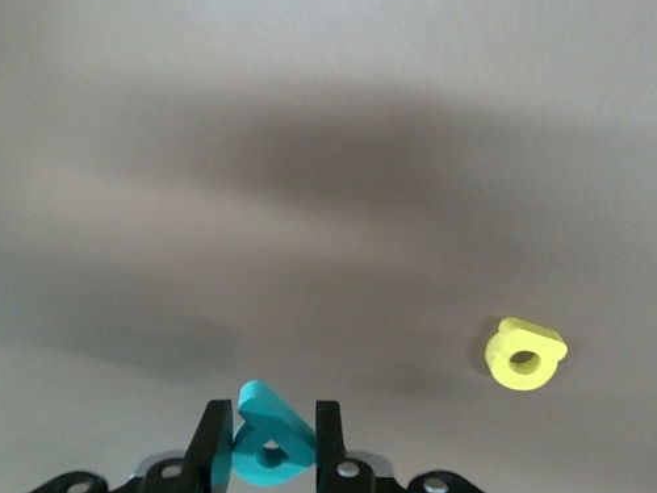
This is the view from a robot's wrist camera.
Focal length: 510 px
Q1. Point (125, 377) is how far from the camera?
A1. In this image, the depth of point (125, 377) is roughly 20.2cm.

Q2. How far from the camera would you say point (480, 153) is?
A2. Point (480, 153) lies at roughly 16.5cm from the camera.

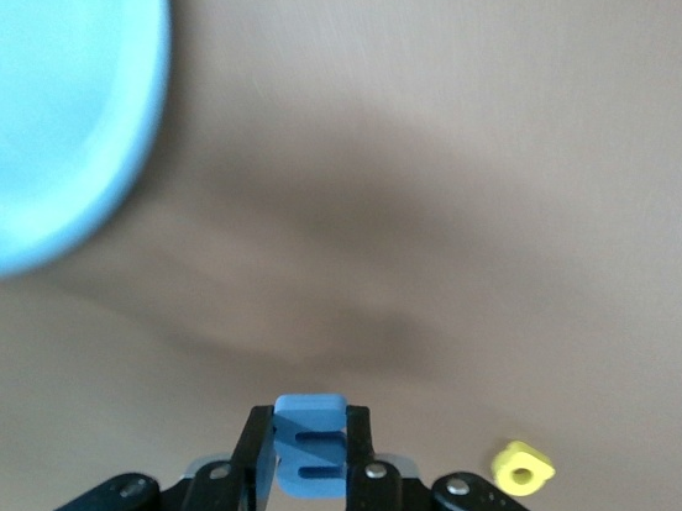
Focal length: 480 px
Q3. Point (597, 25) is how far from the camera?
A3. In this image, the depth of point (597, 25) is roughly 17.0cm.

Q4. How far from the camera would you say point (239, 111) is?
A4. Point (239, 111) lies at roughly 18.2cm from the camera.

